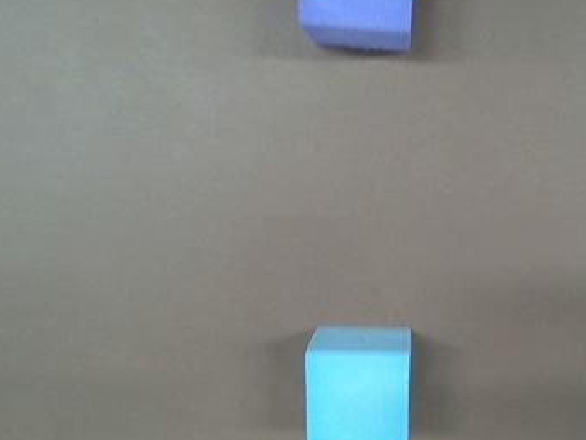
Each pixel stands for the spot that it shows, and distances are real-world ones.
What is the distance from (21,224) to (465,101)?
0.973 ft

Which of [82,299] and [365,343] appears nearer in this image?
[365,343]

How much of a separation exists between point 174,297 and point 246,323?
50mm

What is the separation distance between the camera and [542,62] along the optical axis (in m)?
0.40

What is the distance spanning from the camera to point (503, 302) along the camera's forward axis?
41.4 cm

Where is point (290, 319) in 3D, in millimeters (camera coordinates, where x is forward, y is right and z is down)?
(436, -1, 66)

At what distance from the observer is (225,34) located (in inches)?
16.73

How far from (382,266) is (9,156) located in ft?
0.81

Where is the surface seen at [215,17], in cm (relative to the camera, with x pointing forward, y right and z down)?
(42.5, -4.5, -12.2)

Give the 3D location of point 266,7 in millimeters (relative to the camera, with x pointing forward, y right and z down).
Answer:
(420, -14, -128)

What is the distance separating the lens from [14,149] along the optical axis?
1.483 ft

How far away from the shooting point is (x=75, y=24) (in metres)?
0.44

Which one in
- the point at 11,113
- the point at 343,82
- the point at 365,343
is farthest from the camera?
the point at 11,113

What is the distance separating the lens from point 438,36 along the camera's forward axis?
40.6 centimetres

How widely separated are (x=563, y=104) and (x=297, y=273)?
19.9cm

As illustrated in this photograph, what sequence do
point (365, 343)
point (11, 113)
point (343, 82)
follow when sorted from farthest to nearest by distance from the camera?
point (11, 113) > point (343, 82) > point (365, 343)

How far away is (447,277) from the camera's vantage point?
0.42 m

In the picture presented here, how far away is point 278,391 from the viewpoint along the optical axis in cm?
44.2

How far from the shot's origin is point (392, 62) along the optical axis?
41.1 cm

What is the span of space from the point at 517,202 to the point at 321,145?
0.13m

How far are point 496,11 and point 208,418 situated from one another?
32.3 centimetres

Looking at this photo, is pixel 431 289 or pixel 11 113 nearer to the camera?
pixel 431 289
